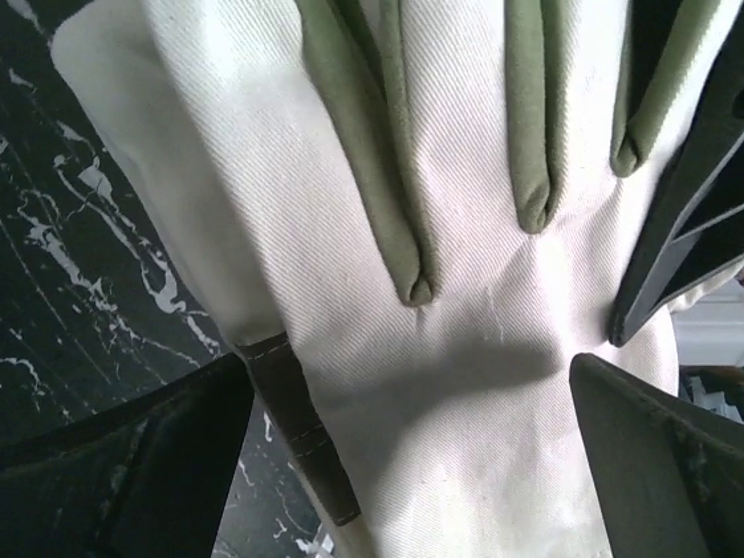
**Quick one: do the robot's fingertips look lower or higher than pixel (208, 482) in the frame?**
higher

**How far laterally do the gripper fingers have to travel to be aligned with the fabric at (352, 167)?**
0.012 metres to the left

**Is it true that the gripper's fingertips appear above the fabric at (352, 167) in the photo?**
no

